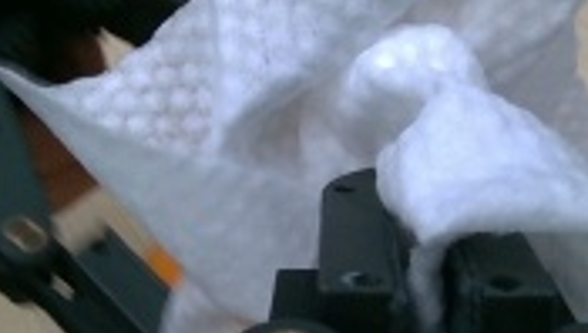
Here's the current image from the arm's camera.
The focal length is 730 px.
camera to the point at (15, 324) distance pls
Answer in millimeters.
About 291 mm
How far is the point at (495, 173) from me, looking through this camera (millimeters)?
About 83 mm
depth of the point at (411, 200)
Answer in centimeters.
About 8.5 cm
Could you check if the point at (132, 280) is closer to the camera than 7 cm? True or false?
False
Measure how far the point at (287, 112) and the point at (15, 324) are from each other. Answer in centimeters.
About 22.8 cm
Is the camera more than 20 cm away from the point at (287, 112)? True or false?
False
